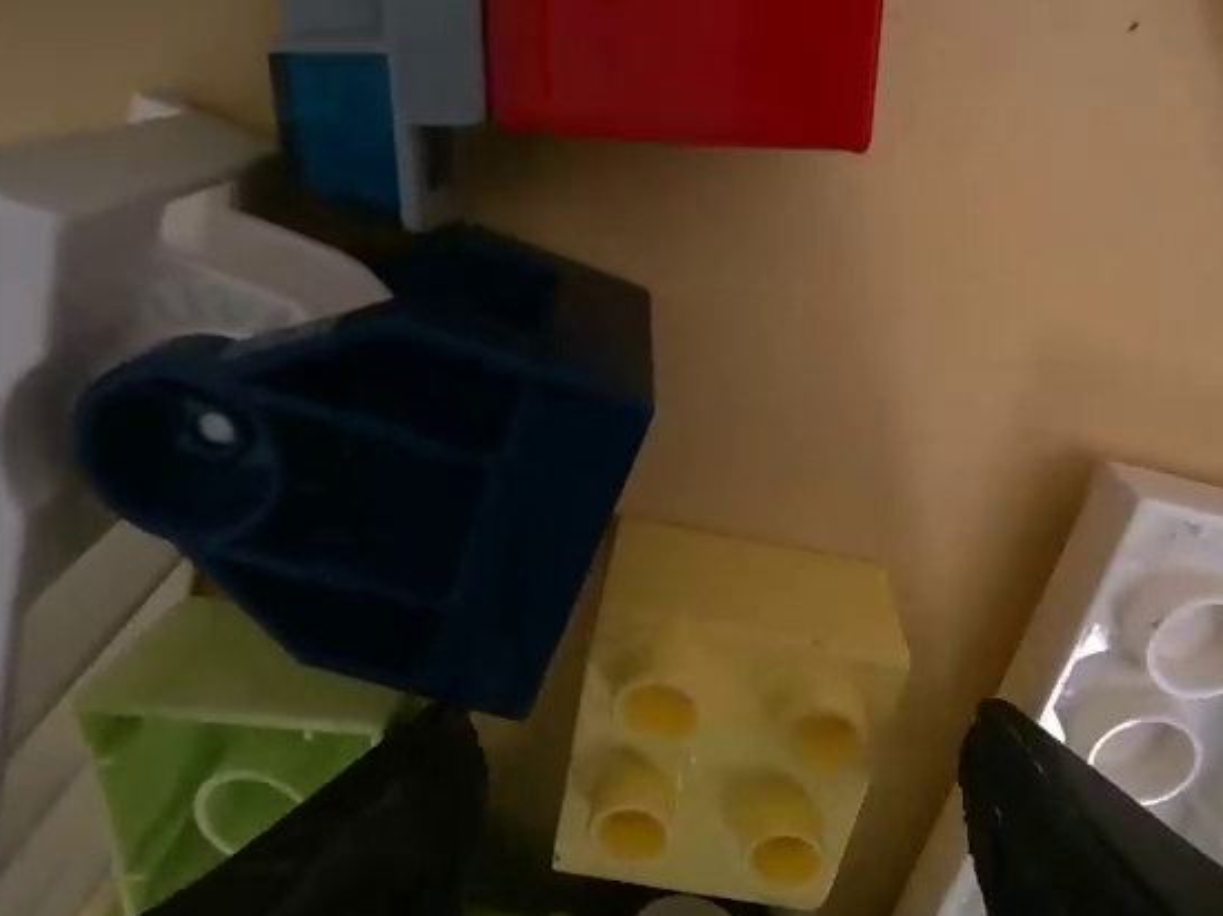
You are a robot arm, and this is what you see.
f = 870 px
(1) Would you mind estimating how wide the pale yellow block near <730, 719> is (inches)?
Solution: Probably around 1.2in.
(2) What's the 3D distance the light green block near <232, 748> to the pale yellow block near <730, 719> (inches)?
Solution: 2.0in
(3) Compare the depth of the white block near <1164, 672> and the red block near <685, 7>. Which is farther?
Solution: The white block lies farther out.
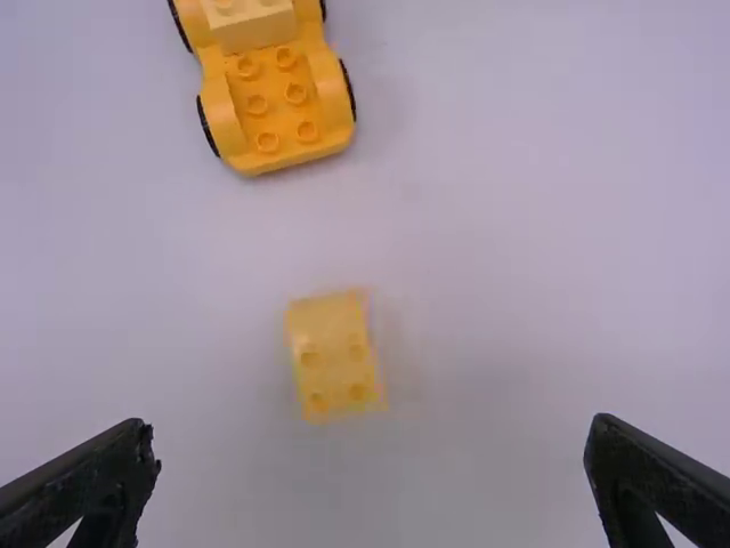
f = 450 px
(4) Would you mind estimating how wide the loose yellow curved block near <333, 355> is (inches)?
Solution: Probably around 1.2in.
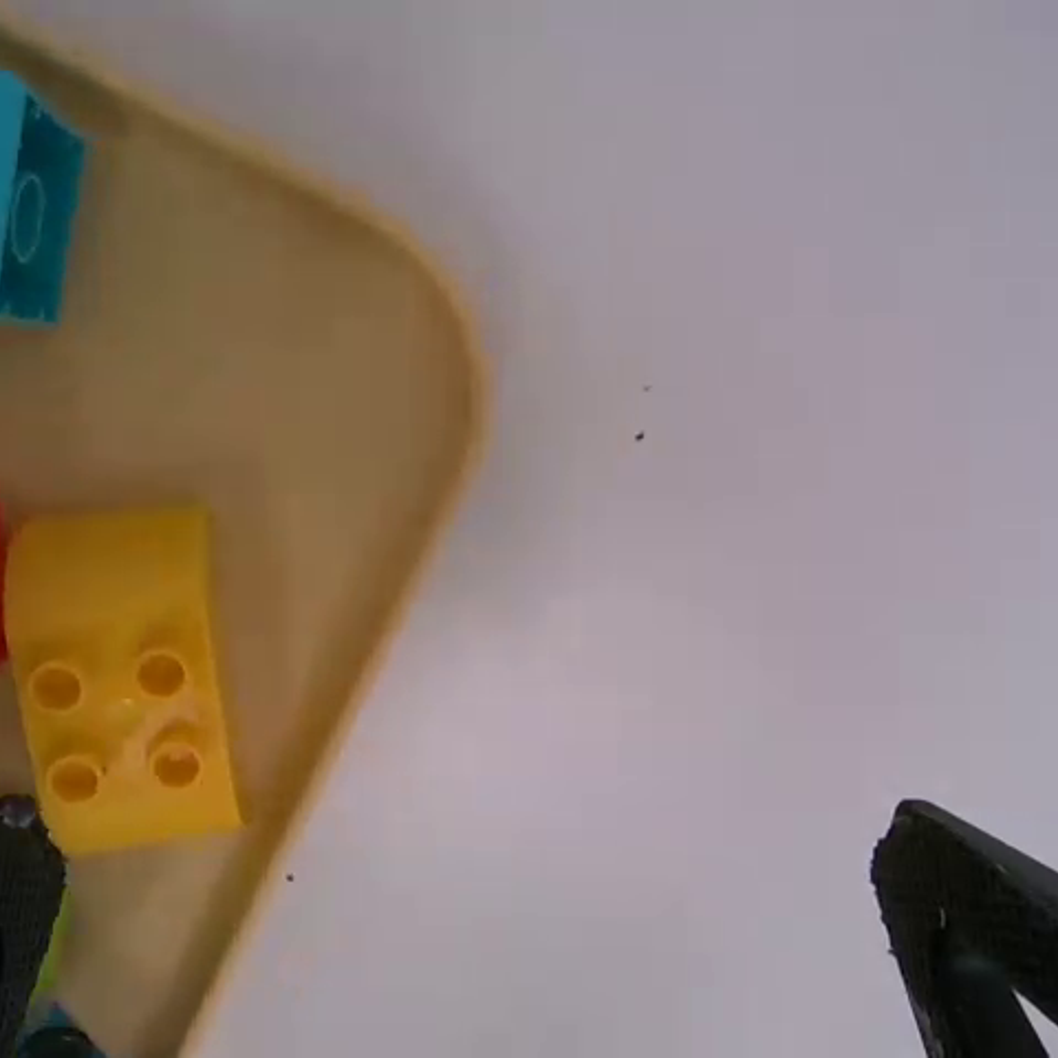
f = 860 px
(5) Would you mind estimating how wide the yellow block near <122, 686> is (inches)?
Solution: Probably around 1.2in.
